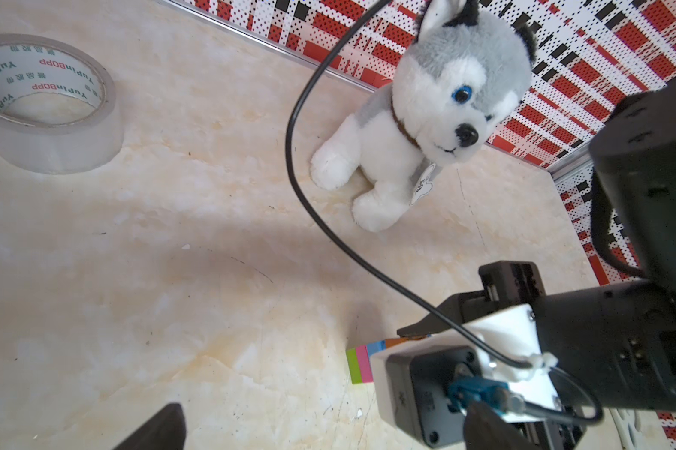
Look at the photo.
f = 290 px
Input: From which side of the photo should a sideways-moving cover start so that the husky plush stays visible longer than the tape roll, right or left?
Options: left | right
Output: left
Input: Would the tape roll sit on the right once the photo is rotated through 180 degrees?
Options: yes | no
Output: yes
